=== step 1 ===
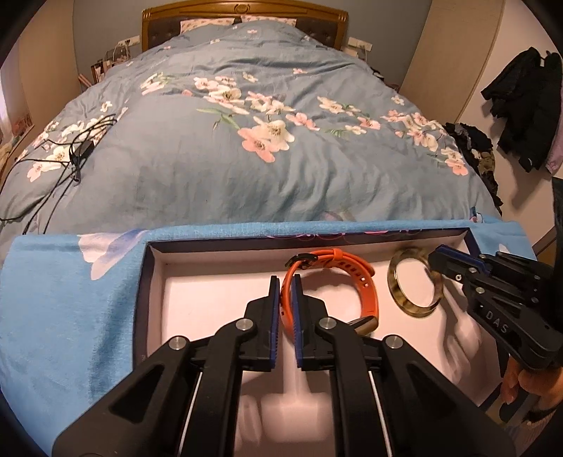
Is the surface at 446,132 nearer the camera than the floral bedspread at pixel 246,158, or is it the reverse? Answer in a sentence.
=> Between the surface at 446,132 and the floral bedspread at pixel 246,158, the one that comes first in depth is the floral bedspread at pixel 246,158.
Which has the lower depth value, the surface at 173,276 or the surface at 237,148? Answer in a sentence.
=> Comparing how far the surface at 173,276 and the surface at 237,148 are from the camera, the nearer is the surface at 173,276.
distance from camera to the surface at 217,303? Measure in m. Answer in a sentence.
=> The distance from the camera to the surface at 217,303 is 0.131 m.
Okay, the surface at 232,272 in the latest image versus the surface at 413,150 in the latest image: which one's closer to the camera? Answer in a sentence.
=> Of the surface at 413,150 in the latest image and the surface at 232,272 in the latest image, the one nearer the lens is the surface at 232,272 in the latest image.
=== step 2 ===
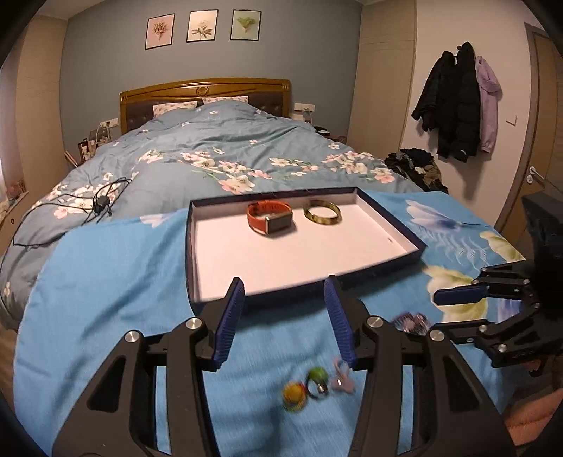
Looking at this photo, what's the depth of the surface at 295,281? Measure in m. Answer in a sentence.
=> Seen from the camera, the surface at 295,281 lies at a depth of 0.231 m.
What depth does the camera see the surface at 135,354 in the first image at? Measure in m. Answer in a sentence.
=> The camera is separated from the surface at 135,354 in the first image by 0.079 m.
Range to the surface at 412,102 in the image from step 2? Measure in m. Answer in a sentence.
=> The surface at 412,102 in the image from step 2 has a depth from the camera of 1.503 m.
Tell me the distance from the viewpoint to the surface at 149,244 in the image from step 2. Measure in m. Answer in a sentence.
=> The estimated depth of the surface at 149,244 in the image from step 2 from the camera is 0.250 m.
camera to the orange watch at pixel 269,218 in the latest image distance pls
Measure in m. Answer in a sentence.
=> The distance from the camera to the orange watch at pixel 269,218 in the latest image comes out to 0.284 m.
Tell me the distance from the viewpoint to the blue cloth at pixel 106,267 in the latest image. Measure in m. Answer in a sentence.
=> From the lens, the blue cloth at pixel 106,267 in the latest image is about 0.203 m away.
